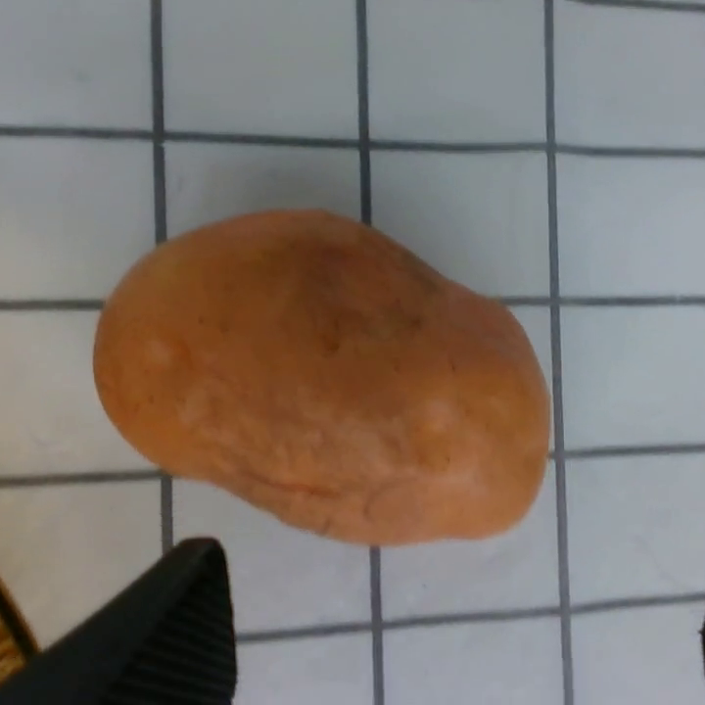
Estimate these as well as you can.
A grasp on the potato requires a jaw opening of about 0.06 m.
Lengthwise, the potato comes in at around 0.09 m.
